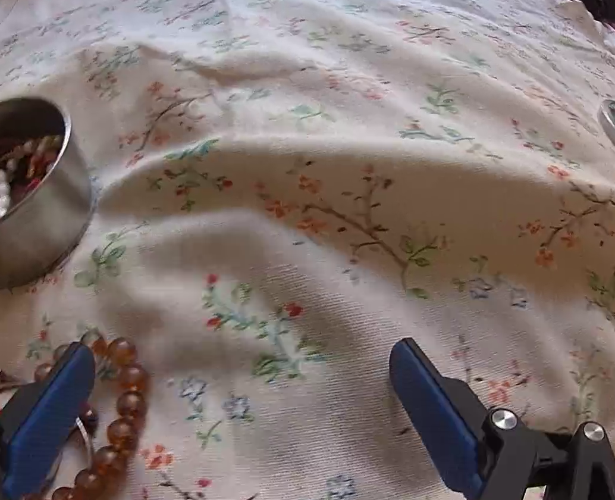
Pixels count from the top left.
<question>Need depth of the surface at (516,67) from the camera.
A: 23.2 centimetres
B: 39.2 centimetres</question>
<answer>A</answer>
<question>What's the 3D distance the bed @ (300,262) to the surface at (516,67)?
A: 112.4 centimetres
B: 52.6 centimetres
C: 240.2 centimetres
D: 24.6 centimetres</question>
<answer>D</answer>
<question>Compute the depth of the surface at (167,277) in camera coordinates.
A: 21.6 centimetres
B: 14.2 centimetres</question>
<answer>B</answer>
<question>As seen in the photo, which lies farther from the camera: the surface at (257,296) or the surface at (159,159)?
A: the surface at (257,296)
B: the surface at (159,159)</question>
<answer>B</answer>
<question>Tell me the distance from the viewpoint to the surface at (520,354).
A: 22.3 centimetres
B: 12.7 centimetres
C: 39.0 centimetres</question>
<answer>B</answer>
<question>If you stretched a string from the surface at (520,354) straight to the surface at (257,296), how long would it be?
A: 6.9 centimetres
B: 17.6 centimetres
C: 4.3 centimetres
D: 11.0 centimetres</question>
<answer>D</answer>
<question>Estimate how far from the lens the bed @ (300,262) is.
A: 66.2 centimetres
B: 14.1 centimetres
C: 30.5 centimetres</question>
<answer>B</answer>
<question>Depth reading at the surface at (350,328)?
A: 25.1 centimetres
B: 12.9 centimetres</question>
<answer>B</answer>
